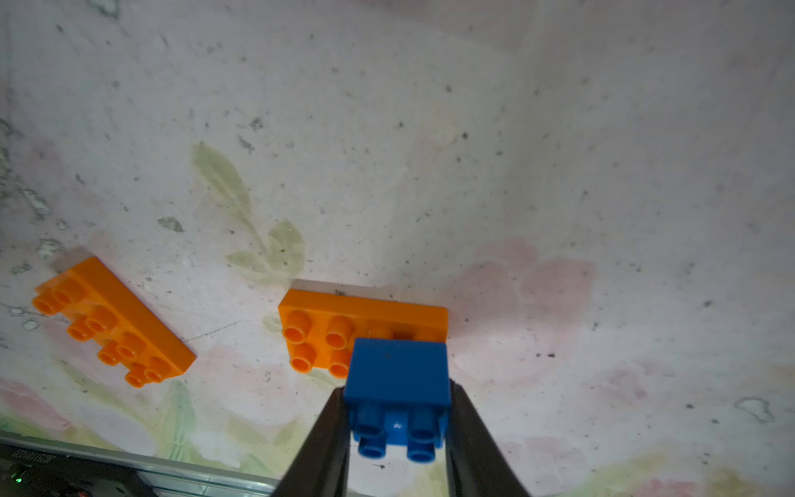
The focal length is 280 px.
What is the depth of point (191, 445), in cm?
20.2
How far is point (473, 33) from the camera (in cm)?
6.5
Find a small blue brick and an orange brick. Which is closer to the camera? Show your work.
Small blue brick: pixel (396, 396), depth ≈ 8.2 cm
Orange brick: pixel (87, 294), depth ≈ 11.8 cm
Depths: 8.2 < 11.8
Closer to the camera: small blue brick
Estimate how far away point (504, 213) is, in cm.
8.5
